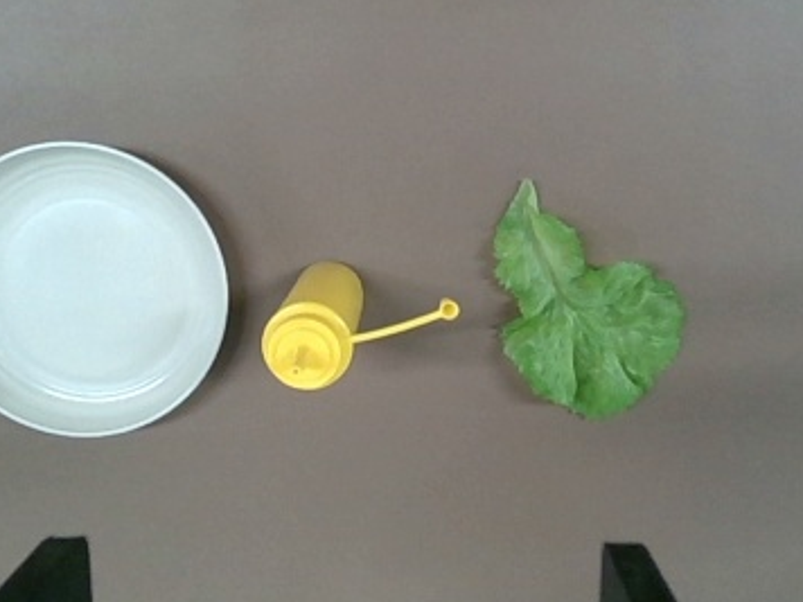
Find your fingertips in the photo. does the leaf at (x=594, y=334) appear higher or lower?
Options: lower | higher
higher
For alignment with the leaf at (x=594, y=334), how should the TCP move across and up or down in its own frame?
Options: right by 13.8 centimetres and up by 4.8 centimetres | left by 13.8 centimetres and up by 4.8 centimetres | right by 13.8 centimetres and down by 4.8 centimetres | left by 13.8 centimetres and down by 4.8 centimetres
right by 13.8 centimetres and down by 4.8 centimetres
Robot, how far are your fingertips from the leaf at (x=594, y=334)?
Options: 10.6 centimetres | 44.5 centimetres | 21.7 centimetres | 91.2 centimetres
44.5 centimetres
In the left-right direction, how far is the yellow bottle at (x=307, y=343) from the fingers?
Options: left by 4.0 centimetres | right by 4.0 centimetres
left by 4.0 centimetres
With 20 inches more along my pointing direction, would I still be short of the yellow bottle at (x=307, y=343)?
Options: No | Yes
No
